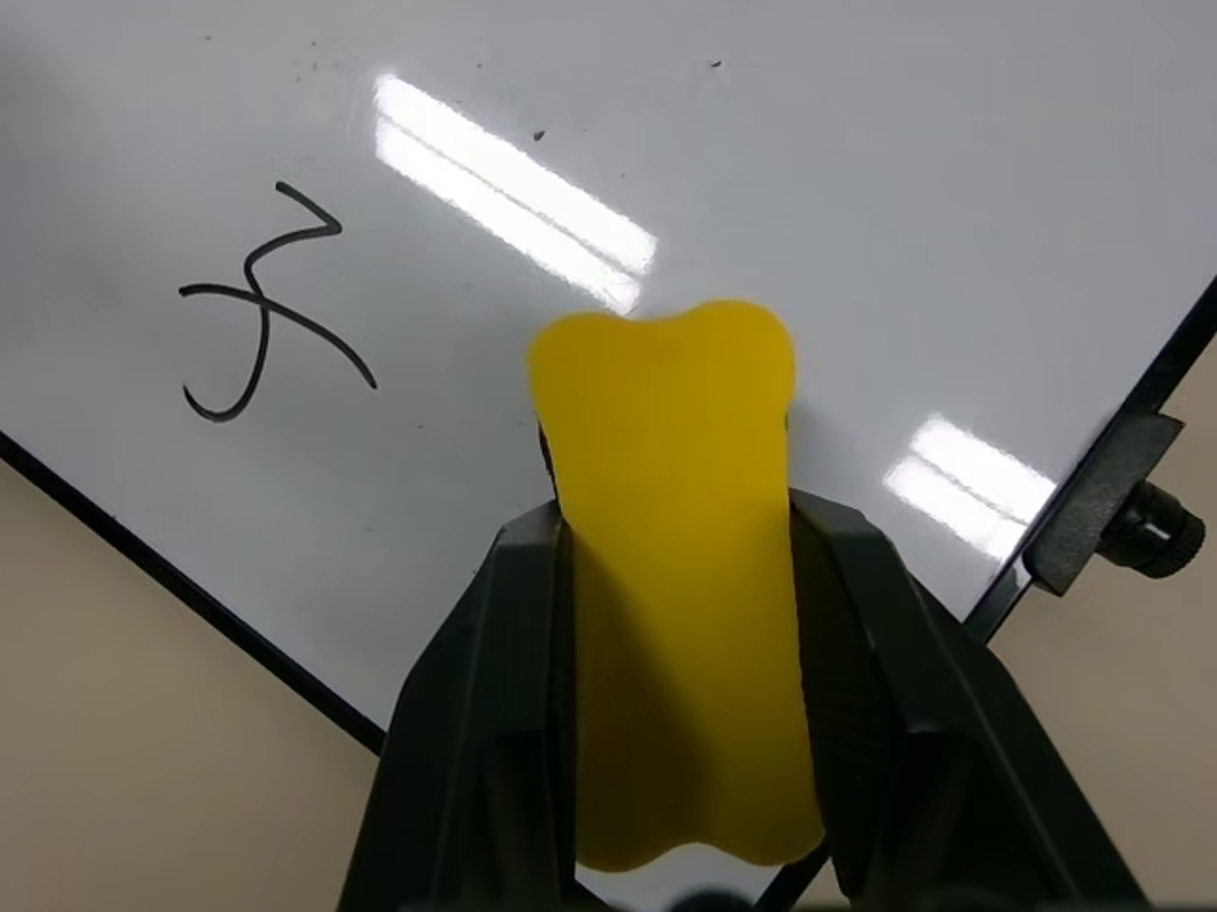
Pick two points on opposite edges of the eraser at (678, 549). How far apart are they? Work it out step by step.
Physical size ≈ 6.4 cm
Opposite edges: (656, 320), (708, 844)
Size in the image = √((708 − 656)² + (844 − 320)²) = 527 px
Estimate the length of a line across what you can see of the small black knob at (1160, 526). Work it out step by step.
Physical size ≈ 1.3 cm
Opposite edges: (1131, 568), (1178, 503)
Size in the image = √((1178 − 1131)² + (568 − 503)²) = 80 px
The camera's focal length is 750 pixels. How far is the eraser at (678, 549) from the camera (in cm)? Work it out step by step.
Distance from the camera = focal length × physical size / size in the image = 750 × 6.4 / 527 = 9.1 cm
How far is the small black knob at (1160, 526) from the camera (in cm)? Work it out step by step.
Distance from the camera = focal length × physical size / size in the image = 750 × 1.3 / 80 = 12.2 cm
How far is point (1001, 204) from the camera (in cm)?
13.0
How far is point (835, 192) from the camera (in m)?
0.134
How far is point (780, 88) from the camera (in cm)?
13.6
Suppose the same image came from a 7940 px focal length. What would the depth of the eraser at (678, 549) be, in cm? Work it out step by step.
Distance from the camera = focal length × physical size / size in the image = 7940 × 6.4 / 527 = 96.4 cm
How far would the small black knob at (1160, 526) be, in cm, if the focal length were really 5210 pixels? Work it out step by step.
Distance from the camera = focal length × physical size / size in the image = 5210 × 1.3 / 80 = 84.7 cm
